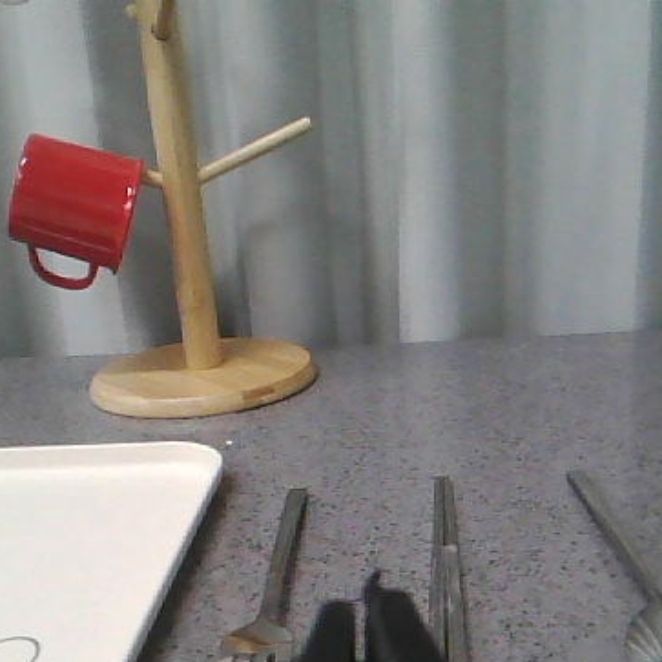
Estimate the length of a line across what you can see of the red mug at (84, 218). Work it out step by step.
Actual size: about 6.8 cm
Edges: (9, 200), (128, 230)
Size in the image = sqrt((128 - 9)^2 + (230 - 200)^2) = 123 px
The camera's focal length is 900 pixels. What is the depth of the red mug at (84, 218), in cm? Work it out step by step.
Depth = focal length * actual size / size in the image = 900 * 6.8 / 123 = 49.8 cm
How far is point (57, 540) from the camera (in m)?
0.393
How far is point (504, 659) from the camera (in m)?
0.296
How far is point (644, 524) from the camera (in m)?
0.379
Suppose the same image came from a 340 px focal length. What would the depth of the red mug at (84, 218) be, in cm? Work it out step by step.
Depth = focal length * actual size / size in the image = 340 * 6.8 / 123 = 18.8 cm
